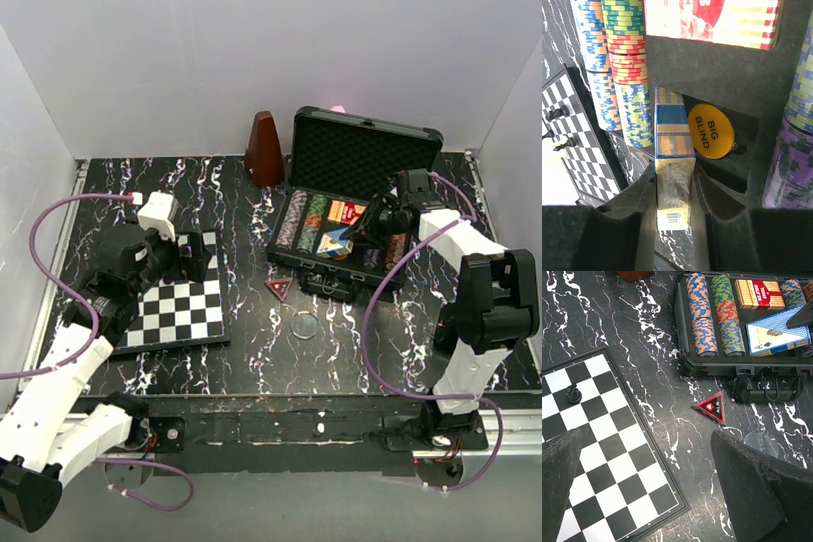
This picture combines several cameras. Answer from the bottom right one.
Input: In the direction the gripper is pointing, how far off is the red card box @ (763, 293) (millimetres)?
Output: around 375 millimetres
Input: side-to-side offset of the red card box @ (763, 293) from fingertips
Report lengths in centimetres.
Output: right by 23.0 centimetres
